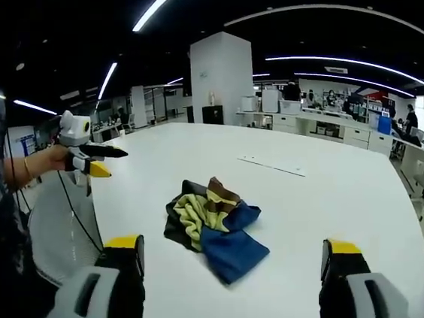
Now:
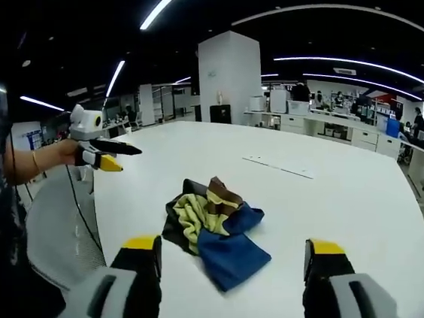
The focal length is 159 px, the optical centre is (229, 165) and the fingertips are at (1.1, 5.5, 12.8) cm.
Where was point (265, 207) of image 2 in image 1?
[260, 204]
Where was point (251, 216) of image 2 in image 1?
[248, 213]
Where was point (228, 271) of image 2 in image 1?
[231, 265]
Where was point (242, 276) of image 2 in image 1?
[243, 269]
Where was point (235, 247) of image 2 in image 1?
[236, 243]
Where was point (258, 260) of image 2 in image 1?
[257, 254]
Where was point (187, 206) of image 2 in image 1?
[187, 206]
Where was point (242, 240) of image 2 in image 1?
[241, 235]
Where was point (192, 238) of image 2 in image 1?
[194, 236]
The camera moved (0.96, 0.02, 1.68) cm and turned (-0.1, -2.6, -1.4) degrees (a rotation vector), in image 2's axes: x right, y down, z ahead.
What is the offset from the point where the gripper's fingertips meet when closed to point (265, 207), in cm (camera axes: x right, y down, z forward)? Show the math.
In image 1: (260, 204)
Lens distortion: small
Corrected for the turn = (260, 204) rotated by (0.1, 2.6, 1.4) degrees = (267, 205)
Disparity in x = 267 - 265 = 2 px, too small to triangulate
Depth ≈ 35.8 cm
Right of the camera ≈ 8.3 cm
Down from the camera ≈ 9.7 cm
Offset = (right, down, depth) - fingertips = (8.3, 9.7, 35.8) - (1.1, 5.5, 12.8) = (7.2, 4.2, 23.0) cm
If I closed now, would that point be between the fingertips? no
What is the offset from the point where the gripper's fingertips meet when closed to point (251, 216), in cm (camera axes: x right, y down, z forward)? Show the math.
In image 1: (248, 213)
Lens distortion: small
Corrected for the turn = (248, 213) rotated by (0.1, 2.6, 1.4) degrees = (254, 214)
Disparity in x = 254 - 251 = 3 px, too small to triangulate
Depth ≈ 29.2 cm
Right of the camera ≈ 4.2 cm
Down from the camera ≈ 9.7 cm
Offset = (right, down, depth) - fingertips = (4.2, 9.7, 29.2) - (1.1, 5.5, 12.8) = (3.1, 4.2, 16.4) cm
If I closed now, would that point be between the fingertips? no
